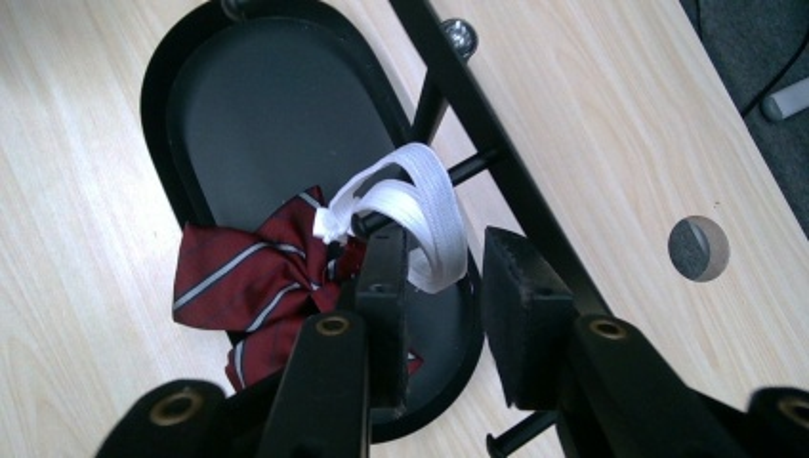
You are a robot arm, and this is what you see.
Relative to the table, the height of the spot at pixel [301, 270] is 3.3 centimetres.
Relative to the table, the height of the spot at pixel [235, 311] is 3.4 centimetres.
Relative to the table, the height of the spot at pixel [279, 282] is 2.7 centimetres.
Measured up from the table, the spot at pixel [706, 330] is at 0.0 centimetres.
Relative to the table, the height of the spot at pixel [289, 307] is 2.9 centimetres.
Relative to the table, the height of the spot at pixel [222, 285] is 3.4 centimetres.
